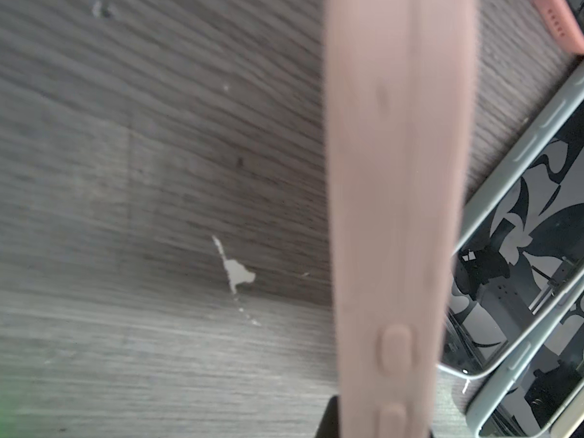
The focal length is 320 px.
Which object lies further away from the lens, the point at (99, 95) or the point at (91, 424)? Reply in plain English. The point at (91, 424) sits farther back.
Quick one: depth of the point at (232, 184)? A rough figure will do. Reply in plain English. Maybe 9 cm.
The point at (162, 65) vs the point at (71, 324), which is nearer the lens? Reply in plain English. I'd say the point at (162, 65).
How far are the point at (162, 65) and the point at (266, 294) from each other? A rough figure will do. Reply in plain English. My estimate is 6 cm.
Give me the depth of the point at (266, 294). A rough figure will do. Reply in plain English. That's 11 cm.
Camera-to-point at (64, 263) range? A rough figure will do. Reply in plain English. Close to 9 cm.
